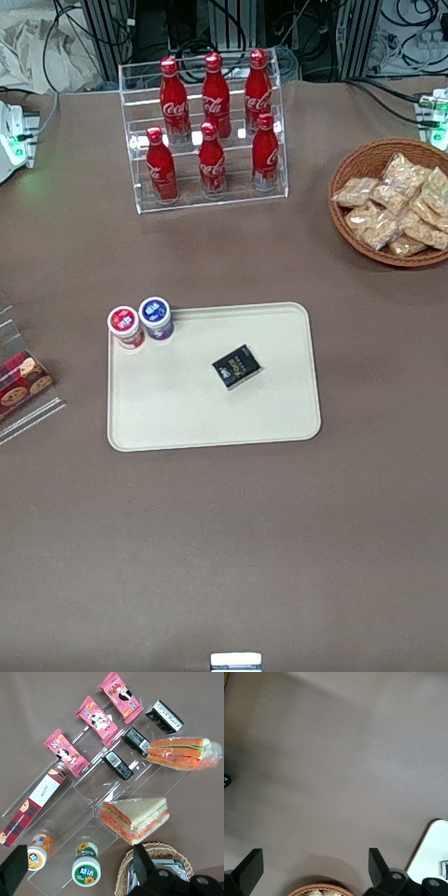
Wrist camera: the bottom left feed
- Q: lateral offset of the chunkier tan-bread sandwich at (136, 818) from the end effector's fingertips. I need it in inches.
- Right 3.1 inches.
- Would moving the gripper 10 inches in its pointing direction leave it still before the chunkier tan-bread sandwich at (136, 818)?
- No.
